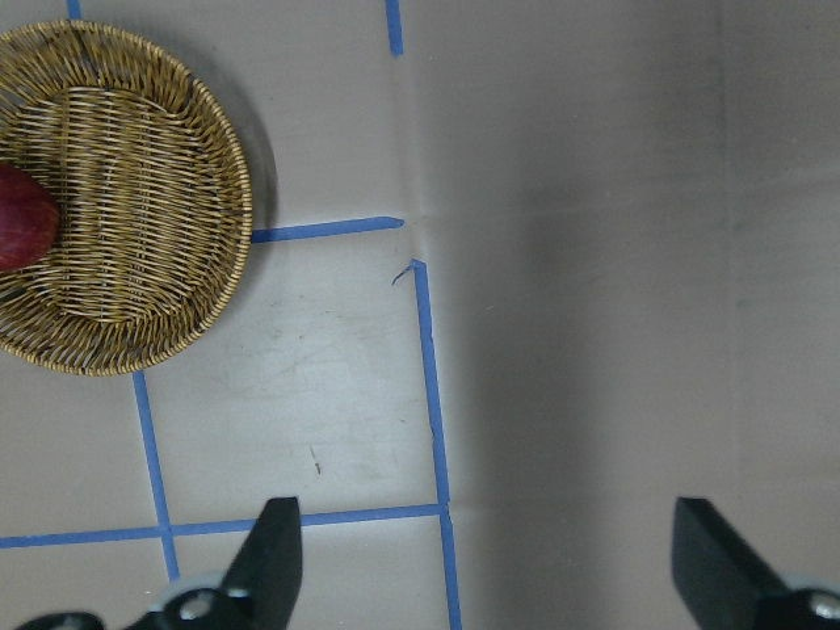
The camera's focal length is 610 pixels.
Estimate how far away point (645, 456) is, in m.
0.500
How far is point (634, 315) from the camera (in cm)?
47.8
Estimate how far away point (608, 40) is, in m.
0.439
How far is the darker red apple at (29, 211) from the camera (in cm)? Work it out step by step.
Physical size ≈ 6.2 cm
Endpoints: (29, 176), (29, 264)
Size in the image = 264 − 176 = 88 px
Distance from the camera = focal length × physical size / size in the image = 610 × 6.2 / 88 = 43.0 cm
